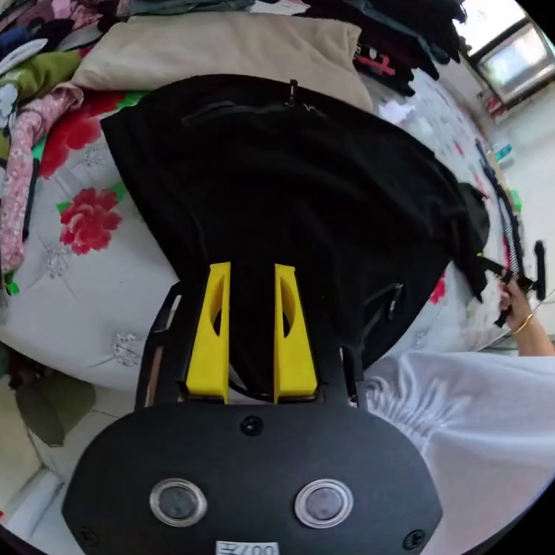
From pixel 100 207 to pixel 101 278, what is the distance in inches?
2.99

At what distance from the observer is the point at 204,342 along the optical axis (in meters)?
0.074

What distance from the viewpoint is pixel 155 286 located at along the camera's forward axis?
0.552 ft

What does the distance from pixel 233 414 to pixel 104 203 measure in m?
0.227

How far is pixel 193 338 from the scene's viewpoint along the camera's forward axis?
75 mm

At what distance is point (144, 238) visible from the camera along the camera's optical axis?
0.168m

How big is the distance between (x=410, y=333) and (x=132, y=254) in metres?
0.353

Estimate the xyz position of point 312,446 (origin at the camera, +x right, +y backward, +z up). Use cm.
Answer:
(1.0, -4.4, -4.4)

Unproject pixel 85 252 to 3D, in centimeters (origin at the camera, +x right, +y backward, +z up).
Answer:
(-18.6, -14.5, 2.2)

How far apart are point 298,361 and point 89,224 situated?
225mm

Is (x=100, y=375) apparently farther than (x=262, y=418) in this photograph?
Yes

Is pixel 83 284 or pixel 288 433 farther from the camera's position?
pixel 83 284

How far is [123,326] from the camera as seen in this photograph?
15.3cm

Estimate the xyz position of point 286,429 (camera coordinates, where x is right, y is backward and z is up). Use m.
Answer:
(0.003, -0.048, -0.041)

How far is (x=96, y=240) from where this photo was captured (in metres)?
0.151

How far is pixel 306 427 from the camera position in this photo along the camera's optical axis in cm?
4.8

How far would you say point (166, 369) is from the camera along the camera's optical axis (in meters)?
0.062

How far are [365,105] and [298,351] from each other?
37.8 cm

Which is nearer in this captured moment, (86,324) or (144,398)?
(144,398)

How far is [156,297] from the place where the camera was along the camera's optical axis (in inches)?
6.59
